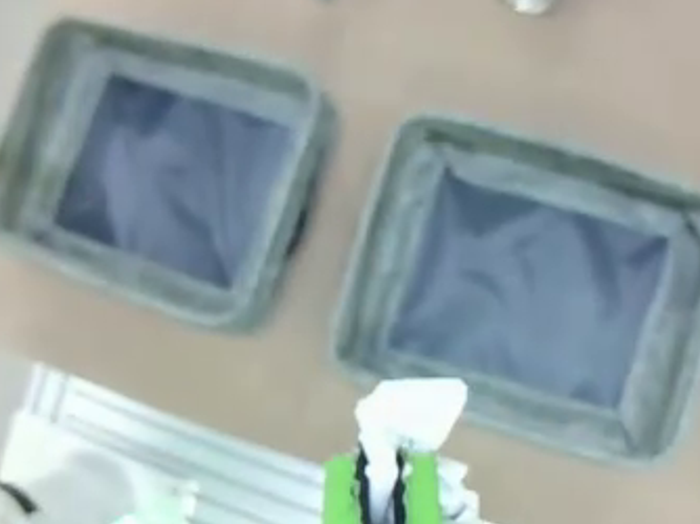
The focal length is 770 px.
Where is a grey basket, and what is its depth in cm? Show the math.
Pixel: (579, 357)
Edge pixels: (491, 423), (576, 151)
Span in the image = √((576 − 491)² + (423 − 151)²) = 285 px
True span ≈ 23.7 cm
Distance = focal length × true span ÷ span in the image = 770 × 23.7 ÷ 285 = 64.0 cm
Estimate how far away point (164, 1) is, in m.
0.72
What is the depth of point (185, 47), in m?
0.63
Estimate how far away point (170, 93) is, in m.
0.70
